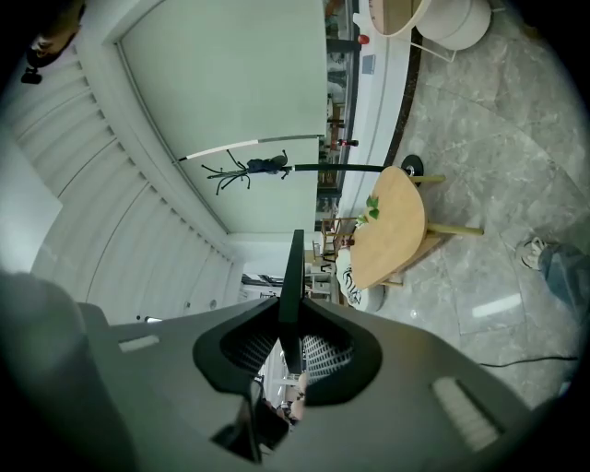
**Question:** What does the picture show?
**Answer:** A sideways fisheye view from a gripper's camera shows a bright room with a light wooden table, a dark coat stand, a pale green wall panel and a grey tiled floor.

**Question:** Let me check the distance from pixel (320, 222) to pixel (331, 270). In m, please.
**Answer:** 0.93

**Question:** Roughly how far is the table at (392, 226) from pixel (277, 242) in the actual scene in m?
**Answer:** 2.19

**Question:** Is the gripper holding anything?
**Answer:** No, it doesn't appear to be holding anything.

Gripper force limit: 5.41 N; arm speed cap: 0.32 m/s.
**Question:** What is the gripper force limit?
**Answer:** 5.41 N

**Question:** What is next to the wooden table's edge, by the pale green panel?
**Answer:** A dark coat stand with branching hooks is next to the table.

